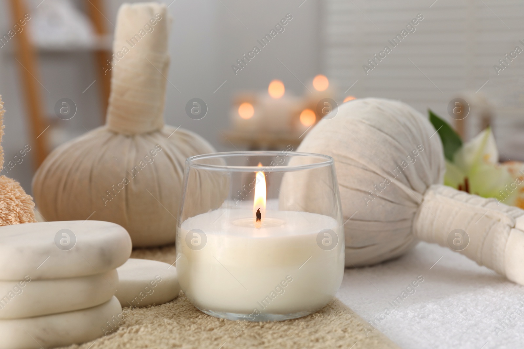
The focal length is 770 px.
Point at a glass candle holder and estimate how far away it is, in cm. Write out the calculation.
Pixel: (260, 234)
Edges: (241, 319), (279, 152)
Size in the image = sqrt((279 - 241)^2 + (319 - 152)^2) = 171 px
True size: about 8.7 cm
Distance from the camera = focal length * true size / size in the image = 770 * 8.7 / 171 = 39.2 cm
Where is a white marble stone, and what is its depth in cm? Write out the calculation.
Pixel: (146, 283)
Edges: (118, 285), (177, 281)
Size in the image = sqrt((177 - 118)^2 + (285 - 281)^2) = 59 px
True size: about 3.3 cm
Distance from the camera = focal length * true size / size in the image = 770 * 3.3 / 59 = 43.1 cm
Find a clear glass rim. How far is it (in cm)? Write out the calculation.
Pixel: (256, 168)
Edges: (185, 162), (333, 162)
Size in the image = 333 - 185 = 148 px
True size: about 7.5 cm
Distance from the camera = focal length * true size / size in the image = 770 * 7.5 / 148 = 39.0 cm
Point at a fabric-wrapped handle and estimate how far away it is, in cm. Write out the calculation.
Pixel: (139, 68)
Edges: (133, 133), (144, 2)
Size in the image = sqrt((144 - 133)^2 + (133 - 2)^2) = 131 px
True size: about 9.3 cm
Distance from the camera = focal length * true size / size in the image = 770 * 9.3 / 131 = 54.7 cm
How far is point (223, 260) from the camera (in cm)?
38.3
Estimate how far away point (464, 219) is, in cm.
47.0
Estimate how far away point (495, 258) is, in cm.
45.9
